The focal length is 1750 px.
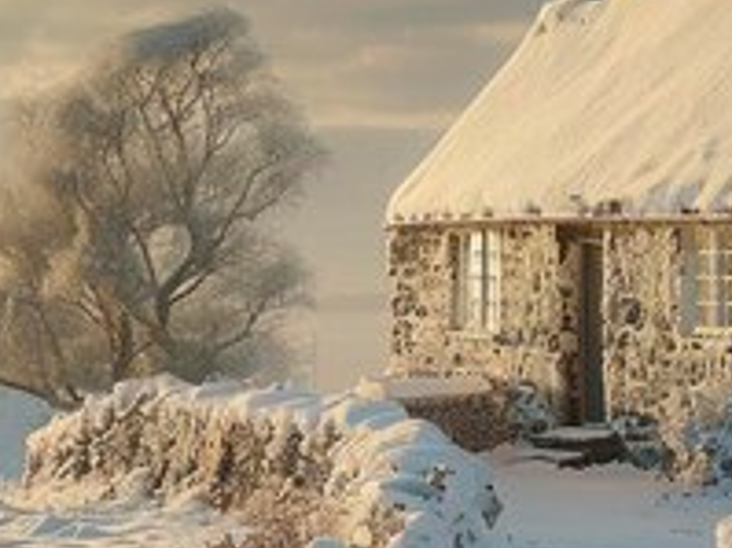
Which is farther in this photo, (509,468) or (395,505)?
(509,468)

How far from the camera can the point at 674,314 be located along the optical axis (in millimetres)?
20988

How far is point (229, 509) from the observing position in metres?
17.5

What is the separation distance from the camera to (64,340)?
35.9 meters

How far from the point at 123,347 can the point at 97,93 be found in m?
5.01

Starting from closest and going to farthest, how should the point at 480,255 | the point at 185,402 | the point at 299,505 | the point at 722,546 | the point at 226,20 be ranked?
the point at 722,546
the point at 299,505
the point at 185,402
the point at 480,255
the point at 226,20

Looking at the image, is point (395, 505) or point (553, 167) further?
point (553, 167)

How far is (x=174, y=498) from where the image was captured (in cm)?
1852

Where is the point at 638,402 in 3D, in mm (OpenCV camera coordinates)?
(3350, 1585, 21418)

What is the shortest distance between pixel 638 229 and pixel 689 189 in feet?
4.24

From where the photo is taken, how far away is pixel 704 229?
68.2ft

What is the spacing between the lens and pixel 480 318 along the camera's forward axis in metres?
24.1

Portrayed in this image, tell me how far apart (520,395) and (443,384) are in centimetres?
108

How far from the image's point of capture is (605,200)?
2123cm

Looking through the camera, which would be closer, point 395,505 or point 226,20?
point 395,505

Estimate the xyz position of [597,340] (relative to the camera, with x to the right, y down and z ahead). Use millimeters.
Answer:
(3026, 868, 22797)

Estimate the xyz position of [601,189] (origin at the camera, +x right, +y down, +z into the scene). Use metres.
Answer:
(2.88, -1.02, 21.48)

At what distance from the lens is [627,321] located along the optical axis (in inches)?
849

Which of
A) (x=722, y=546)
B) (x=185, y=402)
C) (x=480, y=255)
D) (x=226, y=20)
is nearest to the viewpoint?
(x=722, y=546)

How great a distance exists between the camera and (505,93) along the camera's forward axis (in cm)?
2636

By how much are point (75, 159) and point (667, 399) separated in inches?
645

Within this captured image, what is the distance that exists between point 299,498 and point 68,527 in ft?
9.58

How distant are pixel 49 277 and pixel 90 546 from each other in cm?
1969
